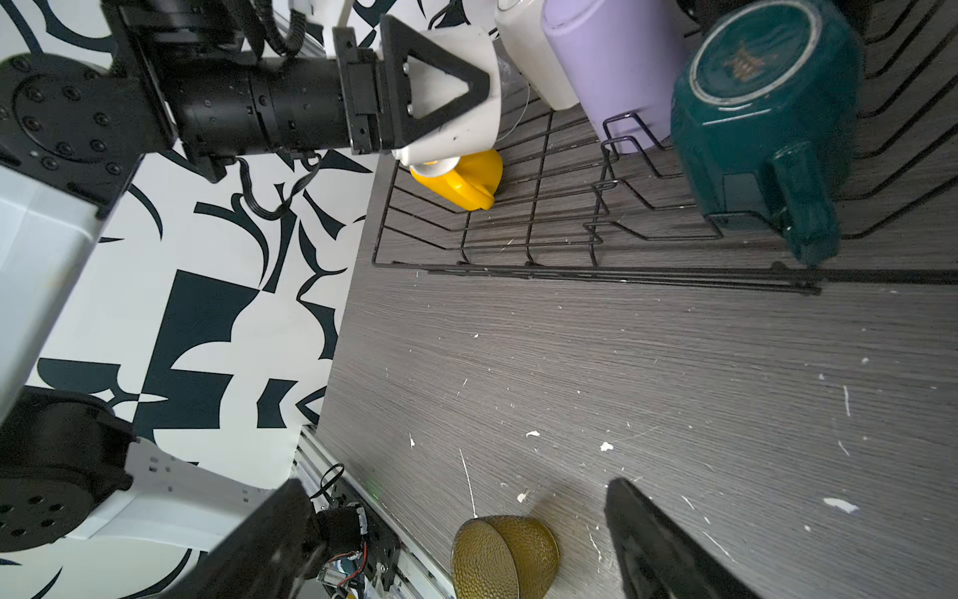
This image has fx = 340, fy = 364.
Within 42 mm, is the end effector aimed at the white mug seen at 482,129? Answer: Nope
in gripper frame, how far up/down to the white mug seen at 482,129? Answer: 3.3 in up
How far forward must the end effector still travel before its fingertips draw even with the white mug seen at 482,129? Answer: About 8.8 in
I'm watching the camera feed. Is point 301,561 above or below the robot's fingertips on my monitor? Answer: Below
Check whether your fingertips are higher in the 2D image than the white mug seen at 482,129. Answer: Nope
